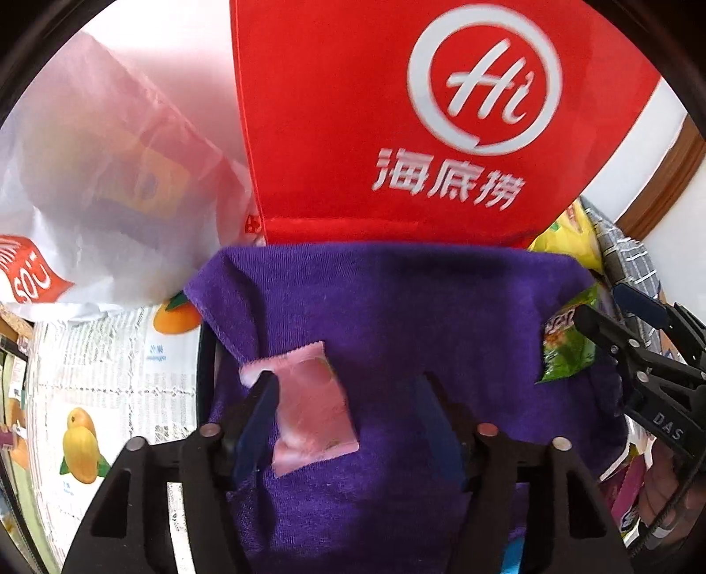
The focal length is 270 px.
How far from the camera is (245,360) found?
0.149 m

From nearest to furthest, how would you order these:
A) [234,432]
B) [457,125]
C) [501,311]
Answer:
1. [234,432]
2. [457,125]
3. [501,311]

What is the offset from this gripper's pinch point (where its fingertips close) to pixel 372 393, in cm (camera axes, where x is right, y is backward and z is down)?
(1.5, -3.3, 1.9)

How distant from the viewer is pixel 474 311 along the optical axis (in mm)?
197

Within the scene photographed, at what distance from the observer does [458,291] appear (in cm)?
20.2

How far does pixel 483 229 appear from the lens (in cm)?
17.2

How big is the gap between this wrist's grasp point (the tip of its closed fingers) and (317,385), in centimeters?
2.1

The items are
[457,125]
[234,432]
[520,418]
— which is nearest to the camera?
[234,432]

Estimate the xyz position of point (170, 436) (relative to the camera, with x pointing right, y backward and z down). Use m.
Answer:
(-0.116, -0.134, 0.084)

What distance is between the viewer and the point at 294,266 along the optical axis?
17.0 centimetres

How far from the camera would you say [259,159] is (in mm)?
115

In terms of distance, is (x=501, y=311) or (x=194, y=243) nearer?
(x=194, y=243)

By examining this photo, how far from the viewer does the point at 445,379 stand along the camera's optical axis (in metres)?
0.172

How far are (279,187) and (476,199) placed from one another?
0.387 feet

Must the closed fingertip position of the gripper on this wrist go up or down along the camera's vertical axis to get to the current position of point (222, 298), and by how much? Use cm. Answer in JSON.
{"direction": "up", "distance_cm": 4.0}

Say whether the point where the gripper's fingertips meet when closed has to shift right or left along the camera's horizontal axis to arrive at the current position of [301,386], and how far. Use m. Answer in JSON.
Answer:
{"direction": "left", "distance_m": 0.025}

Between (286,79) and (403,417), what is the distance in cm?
19.0

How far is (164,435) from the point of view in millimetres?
133

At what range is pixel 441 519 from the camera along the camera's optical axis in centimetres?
12.6

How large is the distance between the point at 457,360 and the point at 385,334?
0.182 feet

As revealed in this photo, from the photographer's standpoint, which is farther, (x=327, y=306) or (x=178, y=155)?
(x=327, y=306)

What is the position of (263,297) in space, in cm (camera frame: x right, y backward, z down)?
(-5.7, -17.6, -0.6)

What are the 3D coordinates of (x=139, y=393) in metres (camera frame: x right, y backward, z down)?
(-0.147, -0.142, 0.061)

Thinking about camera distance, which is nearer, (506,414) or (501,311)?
(506,414)

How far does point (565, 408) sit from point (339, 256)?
0.229 meters

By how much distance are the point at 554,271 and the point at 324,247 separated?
22.0 cm

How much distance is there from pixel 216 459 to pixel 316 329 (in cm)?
11.8
